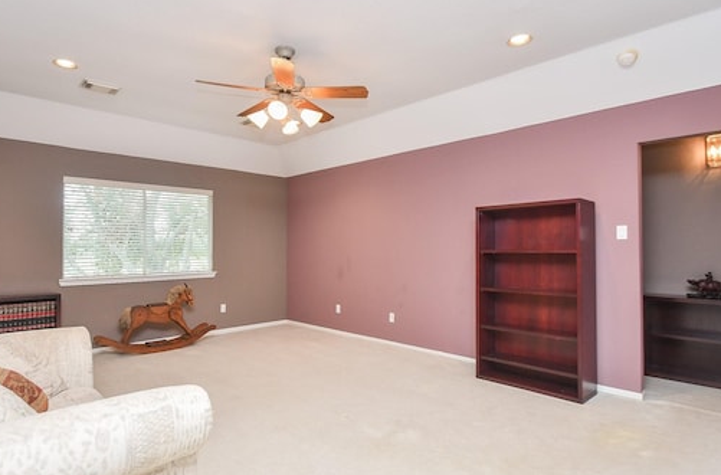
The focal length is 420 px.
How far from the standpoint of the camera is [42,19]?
9.76ft

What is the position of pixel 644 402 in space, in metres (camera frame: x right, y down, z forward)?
(2.23, 1.29, 3.25)

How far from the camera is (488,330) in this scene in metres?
4.09

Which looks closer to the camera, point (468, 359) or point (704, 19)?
point (704, 19)

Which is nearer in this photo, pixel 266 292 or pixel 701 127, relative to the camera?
pixel 701 127

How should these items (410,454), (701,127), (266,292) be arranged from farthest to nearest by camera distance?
(266,292), (701,127), (410,454)

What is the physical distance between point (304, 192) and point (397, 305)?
7.99 feet

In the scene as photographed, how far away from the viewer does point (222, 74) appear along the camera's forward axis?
3.88 m

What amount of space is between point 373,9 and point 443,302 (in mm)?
3072

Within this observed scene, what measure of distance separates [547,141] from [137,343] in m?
5.17

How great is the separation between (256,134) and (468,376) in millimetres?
4168

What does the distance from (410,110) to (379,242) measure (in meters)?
1.69

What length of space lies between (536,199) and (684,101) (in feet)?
4.33

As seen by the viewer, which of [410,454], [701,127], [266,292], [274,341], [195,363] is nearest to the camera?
[410,454]

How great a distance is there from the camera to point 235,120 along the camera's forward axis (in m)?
5.28

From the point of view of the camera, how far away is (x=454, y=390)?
357 centimetres

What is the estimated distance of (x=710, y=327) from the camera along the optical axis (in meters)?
3.84

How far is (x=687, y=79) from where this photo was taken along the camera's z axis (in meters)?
3.07

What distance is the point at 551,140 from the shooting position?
3872 millimetres

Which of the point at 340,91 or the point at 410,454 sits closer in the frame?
the point at 410,454

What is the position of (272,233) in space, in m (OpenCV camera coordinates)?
(-1.37, -0.05, 6.67)

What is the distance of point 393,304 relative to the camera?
5.25 metres

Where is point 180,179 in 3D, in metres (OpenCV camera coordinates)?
(-2.41, -0.78, 5.73)
